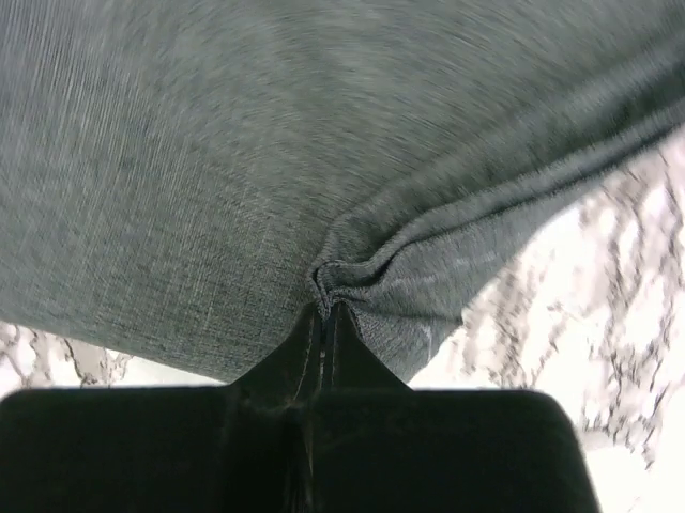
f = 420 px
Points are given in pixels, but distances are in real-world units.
Euclidean distance the spot at (35, 293) to the spot at (560, 249) = 19.5 cm
Euclidean distance the spot at (277, 52) to the spot at (194, 183) = 4.9 cm
Euclidean distance the spot at (61, 179) to the spot at (561, 299) = 19.1 cm
